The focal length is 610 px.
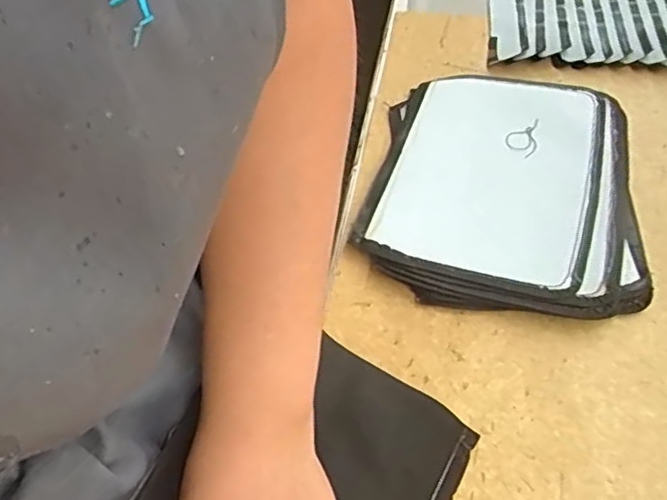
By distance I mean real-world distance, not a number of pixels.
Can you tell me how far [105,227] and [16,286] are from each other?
2.6 cm

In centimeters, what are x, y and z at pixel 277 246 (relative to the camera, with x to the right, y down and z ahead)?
(-2.4, -0.1, 25.7)

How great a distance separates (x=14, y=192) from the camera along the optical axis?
136mm

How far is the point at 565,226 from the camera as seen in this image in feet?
1.382

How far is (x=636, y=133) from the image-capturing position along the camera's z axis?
1.573 ft

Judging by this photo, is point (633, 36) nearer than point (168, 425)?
No

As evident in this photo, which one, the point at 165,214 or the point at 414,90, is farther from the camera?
the point at 414,90

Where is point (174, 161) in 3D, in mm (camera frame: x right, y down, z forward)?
(-43, -24, 166)

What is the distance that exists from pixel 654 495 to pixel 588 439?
40mm

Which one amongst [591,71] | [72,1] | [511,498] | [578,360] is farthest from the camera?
[591,71]

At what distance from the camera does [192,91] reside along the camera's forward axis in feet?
0.552

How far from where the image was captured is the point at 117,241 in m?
0.161

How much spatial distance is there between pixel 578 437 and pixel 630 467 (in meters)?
0.028

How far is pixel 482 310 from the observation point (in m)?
0.391

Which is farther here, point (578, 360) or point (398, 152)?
point (398, 152)

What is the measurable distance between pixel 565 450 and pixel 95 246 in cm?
28.0

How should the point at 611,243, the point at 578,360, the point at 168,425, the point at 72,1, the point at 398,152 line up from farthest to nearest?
the point at 398,152 → the point at 611,243 → the point at 578,360 → the point at 168,425 → the point at 72,1

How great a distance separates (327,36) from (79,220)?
0.152 metres

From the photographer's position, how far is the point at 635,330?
0.377m

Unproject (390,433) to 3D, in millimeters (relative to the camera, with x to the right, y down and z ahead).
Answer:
(32, 102, 339)

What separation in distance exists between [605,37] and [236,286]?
0.478m

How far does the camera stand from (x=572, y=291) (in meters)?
0.380

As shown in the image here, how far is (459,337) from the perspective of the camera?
38.4 centimetres
